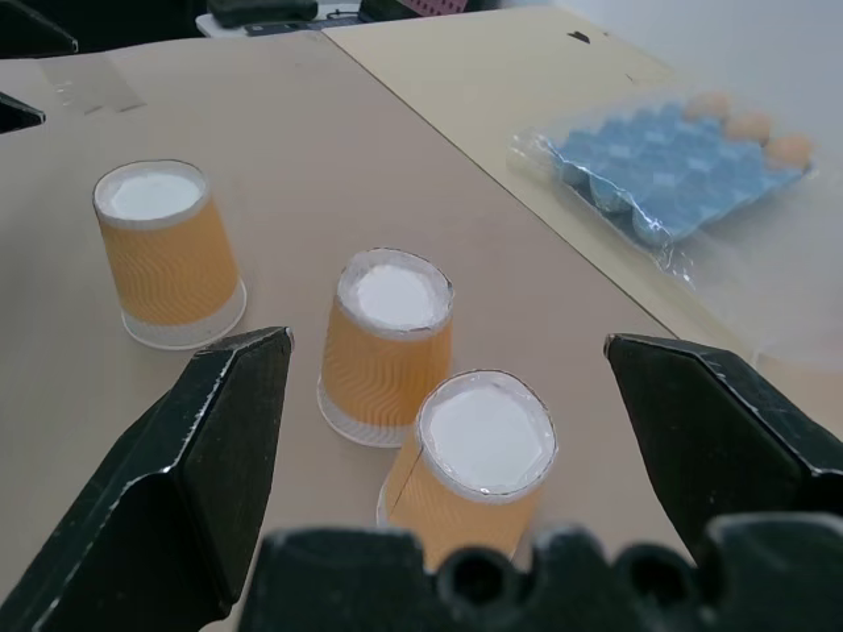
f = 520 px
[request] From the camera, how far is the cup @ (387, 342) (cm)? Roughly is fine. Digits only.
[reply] 22
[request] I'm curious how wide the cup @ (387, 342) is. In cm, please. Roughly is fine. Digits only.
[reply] 6
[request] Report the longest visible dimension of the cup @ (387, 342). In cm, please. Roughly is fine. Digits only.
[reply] 10
